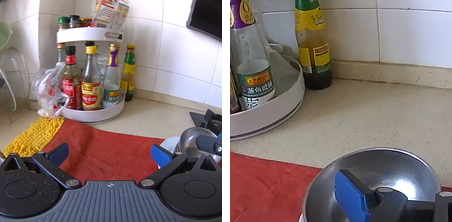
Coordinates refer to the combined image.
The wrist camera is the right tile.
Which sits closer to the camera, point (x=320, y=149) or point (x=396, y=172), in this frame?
Point (x=396, y=172)
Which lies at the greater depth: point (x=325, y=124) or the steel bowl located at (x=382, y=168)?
Point (x=325, y=124)
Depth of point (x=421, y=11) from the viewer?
~0.56m
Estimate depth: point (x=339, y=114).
~0.55m
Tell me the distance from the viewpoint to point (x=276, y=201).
~0.36m
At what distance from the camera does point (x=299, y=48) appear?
~0.59m
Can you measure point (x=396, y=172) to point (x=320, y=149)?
~0.22m
